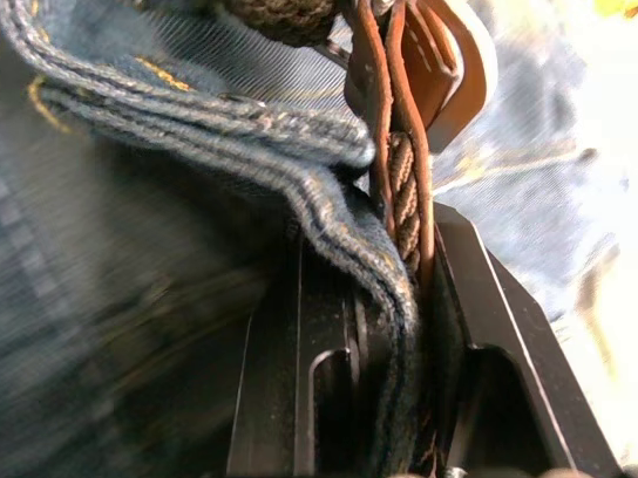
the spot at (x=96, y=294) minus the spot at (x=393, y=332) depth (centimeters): 2.9
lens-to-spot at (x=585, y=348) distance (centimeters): 26.8
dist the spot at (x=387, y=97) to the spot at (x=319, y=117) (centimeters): 1.6
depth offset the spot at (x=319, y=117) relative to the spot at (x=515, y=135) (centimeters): -17.0
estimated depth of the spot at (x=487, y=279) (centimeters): 6.6
